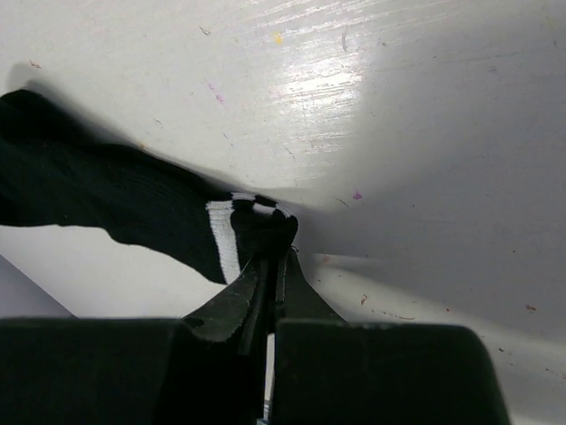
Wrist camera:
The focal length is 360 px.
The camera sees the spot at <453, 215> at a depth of 4.1 inches.
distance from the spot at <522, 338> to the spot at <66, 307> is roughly 27.1 inches
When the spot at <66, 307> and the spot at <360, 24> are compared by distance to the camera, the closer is the spot at <360, 24>.
